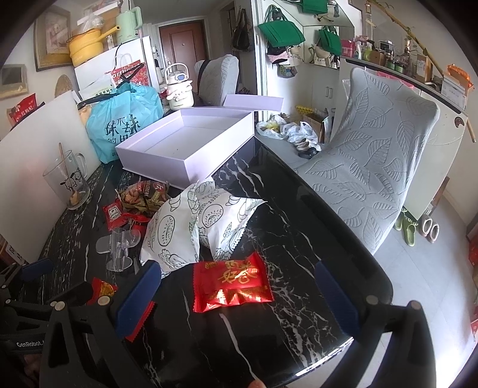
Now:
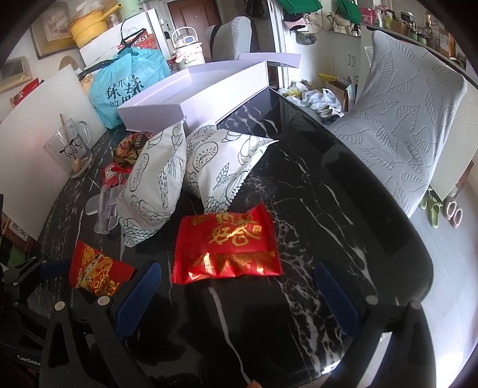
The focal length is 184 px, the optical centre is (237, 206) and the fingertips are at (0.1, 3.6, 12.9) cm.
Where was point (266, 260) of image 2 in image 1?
[261, 292]
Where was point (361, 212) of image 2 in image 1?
[329, 252]
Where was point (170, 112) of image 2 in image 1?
[174, 166]
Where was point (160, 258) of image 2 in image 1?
[178, 293]
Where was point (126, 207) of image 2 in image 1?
[151, 255]
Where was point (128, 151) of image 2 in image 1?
[136, 198]
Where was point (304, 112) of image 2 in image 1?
[285, 164]
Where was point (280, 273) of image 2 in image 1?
[272, 300]
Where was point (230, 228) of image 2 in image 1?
[236, 271]
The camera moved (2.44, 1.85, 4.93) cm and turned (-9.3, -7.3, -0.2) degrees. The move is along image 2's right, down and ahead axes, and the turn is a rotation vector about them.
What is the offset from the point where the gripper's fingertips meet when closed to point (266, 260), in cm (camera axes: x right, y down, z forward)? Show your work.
In image 1: (261, 292)
Lens distortion: too large to triangulate
Depth ≈ 11.3 cm
Right of the camera = (x - centre x) × depth / focal length = (266 - 237) × 11.3 / 184 = 1.8 cm
Down from the camera = (y - centre y) × depth / focal length = (260 - 206) × 11.3 / 184 = 3.3 cm
From the fingertips = (right, down, depth) - fingertips = (1.8, 3.3, 11.3) - (0.1, 3.6, 12.9) = (1.7, -0.3, -1.6) cm
Between the fingers? yes
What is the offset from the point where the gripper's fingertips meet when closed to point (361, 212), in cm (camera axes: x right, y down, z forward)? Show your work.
In image 1: (329, 252)
Lens distortion: too large to triangulate
Depth ≈ 13.4 cm
Right of the camera ≈ 10.9 cm
Down from the camera ≈ 0.5 cm
From the fingertips = (right, down, depth) - fingertips = (10.9, 0.5, 13.4) - (0.1, 3.6, 12.9) = (10.8, -3.1, 0.5) cm
Between the fingers? no
